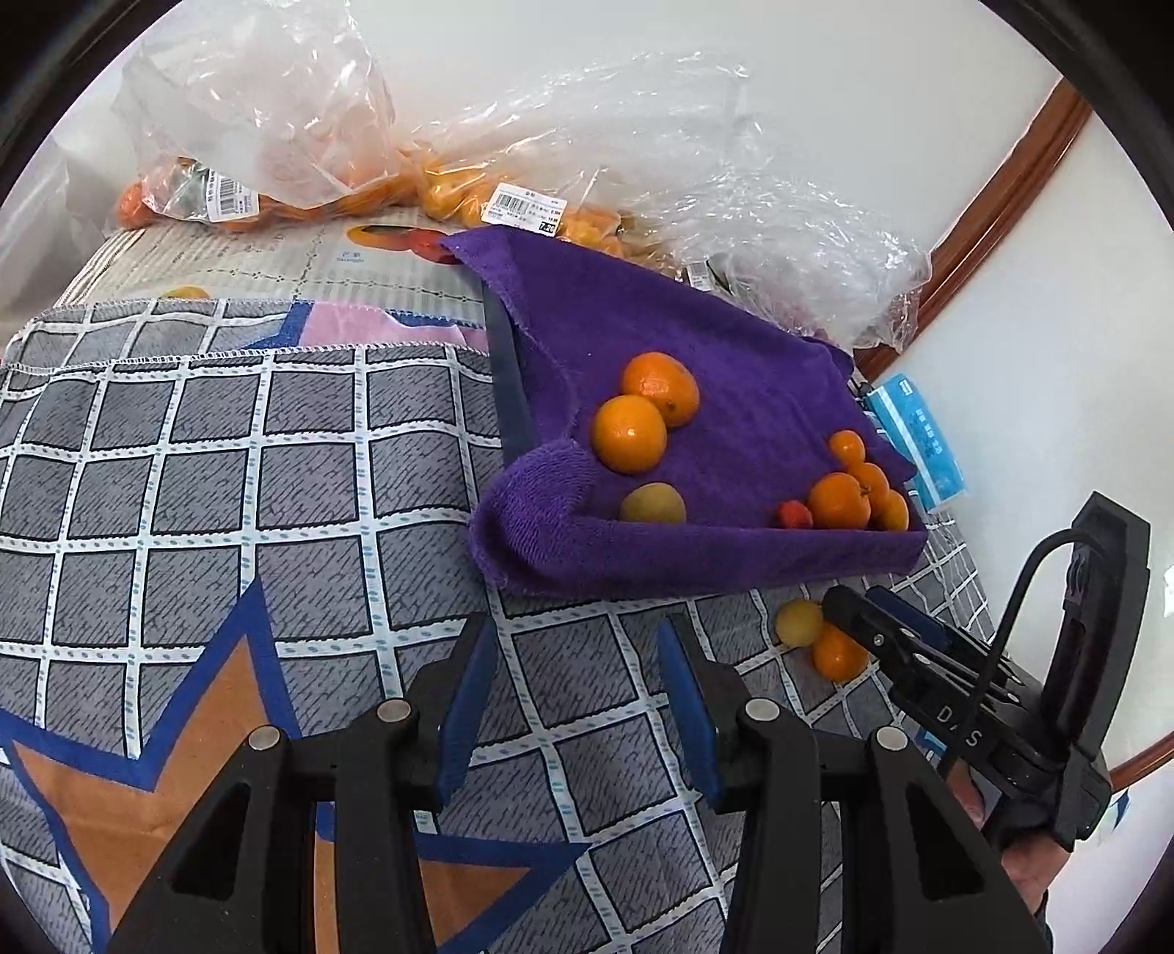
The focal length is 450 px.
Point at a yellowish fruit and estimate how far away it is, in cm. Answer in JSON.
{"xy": [654, 501], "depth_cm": 16.6}
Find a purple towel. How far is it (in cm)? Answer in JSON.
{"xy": [548, 534], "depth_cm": 13.2}
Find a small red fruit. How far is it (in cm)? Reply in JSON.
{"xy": [792, 514], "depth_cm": 21.6}
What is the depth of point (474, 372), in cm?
20.0
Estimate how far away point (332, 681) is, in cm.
10.7
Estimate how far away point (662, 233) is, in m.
0.319
